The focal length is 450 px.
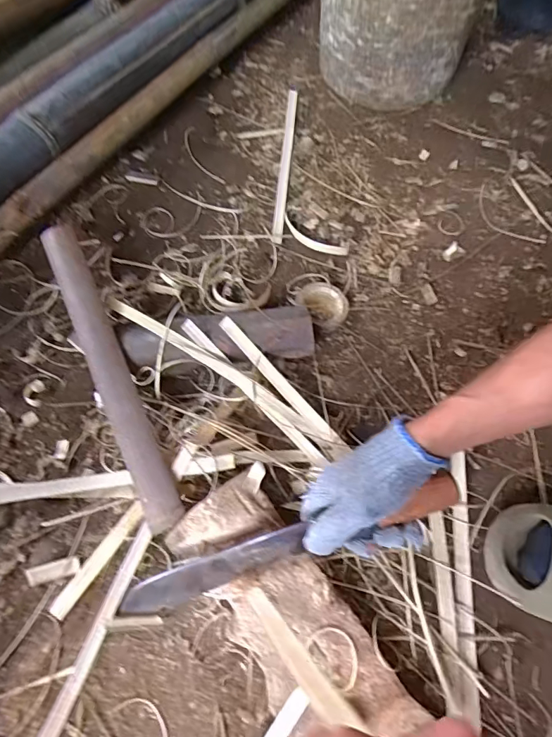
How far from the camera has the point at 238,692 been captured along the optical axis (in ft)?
1.404

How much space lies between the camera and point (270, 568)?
44.2 cm

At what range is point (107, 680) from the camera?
429mm

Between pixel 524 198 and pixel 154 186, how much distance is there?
605 millimetres

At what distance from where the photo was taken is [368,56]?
744 mm

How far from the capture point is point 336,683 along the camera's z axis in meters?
0.400

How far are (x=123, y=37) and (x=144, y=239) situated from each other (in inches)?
12.62

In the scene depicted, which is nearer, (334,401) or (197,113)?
(334,401)

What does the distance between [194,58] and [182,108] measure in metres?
0.098

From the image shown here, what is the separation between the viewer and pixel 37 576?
463mm

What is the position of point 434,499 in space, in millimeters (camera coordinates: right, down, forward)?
(146, 121, 414)

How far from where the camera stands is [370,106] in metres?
0.819

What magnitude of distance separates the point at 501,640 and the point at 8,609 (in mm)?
491

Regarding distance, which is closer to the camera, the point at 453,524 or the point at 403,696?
the point at 403,696

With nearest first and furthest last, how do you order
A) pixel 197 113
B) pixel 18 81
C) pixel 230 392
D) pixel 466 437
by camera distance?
pixel 466 437 < pixel 230 392 < pixel 18 81 < pixel 197 113

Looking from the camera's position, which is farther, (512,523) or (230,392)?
(230,392)

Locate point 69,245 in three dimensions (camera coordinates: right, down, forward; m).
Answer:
(-0.255, -0.152, 0.554)

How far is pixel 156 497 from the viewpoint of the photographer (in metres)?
0.482

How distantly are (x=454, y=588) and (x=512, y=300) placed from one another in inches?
15.90

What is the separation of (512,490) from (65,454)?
0.518 metres

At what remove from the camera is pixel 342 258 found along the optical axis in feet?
2.267

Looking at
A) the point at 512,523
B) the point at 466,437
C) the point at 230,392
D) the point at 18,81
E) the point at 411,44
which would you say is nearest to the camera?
the point at 466,437

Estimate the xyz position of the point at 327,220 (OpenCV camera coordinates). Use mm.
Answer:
(82, -235, 714)
